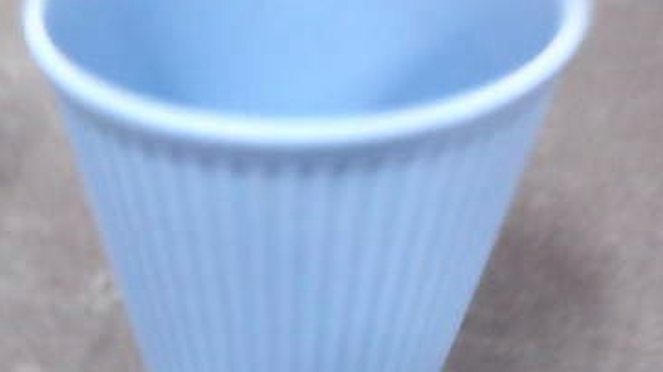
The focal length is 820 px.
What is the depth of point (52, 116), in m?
0.300
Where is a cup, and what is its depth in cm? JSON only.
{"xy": [301, 74], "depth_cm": 17.3}
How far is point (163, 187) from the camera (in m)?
0.113
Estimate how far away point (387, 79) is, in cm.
16.4
